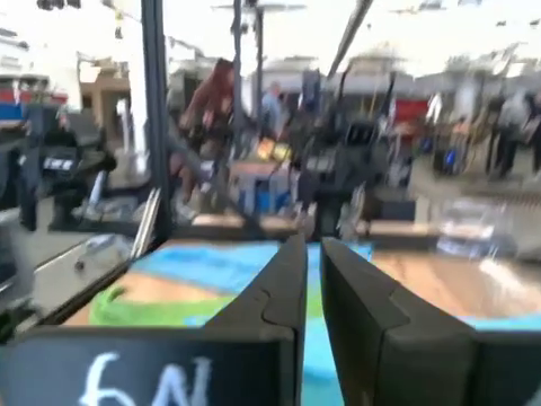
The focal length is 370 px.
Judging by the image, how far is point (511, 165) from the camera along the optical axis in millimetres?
4331

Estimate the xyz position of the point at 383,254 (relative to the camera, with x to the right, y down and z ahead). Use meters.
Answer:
(0.221, 0.100, 0.715)

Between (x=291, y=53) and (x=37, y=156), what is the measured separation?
3575mm

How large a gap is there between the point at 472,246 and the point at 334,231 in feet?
0.871

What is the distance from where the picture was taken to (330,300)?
9.8 cm

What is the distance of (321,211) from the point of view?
757 mm

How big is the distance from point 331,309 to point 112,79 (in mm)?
4825

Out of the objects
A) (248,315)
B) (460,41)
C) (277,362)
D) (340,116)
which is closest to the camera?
(277,362)

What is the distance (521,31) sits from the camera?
400.5cm

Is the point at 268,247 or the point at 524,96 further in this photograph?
the point at 524,96

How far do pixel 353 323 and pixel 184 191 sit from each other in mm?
803

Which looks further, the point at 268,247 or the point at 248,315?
the point at 268,247

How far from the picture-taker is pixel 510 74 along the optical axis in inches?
163.89

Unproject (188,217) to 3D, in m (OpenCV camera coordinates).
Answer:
(-0.191, 0.033, 0.866)

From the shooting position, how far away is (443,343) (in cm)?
4.5

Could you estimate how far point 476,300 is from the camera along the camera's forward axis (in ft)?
1.753

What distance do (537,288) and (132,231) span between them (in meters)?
0.777

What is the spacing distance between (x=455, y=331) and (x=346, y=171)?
1.866 ft

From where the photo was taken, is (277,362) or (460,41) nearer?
(277,362)

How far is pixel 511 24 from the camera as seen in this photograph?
4.001 meters

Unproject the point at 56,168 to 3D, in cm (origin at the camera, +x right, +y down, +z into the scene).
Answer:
(-36.3, -5.8, 62.9)

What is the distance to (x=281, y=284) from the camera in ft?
0.249

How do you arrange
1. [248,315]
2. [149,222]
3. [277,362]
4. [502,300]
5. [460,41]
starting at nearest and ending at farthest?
[277,362] < [248,315] < [502,300] < [149,222] < [460,41]
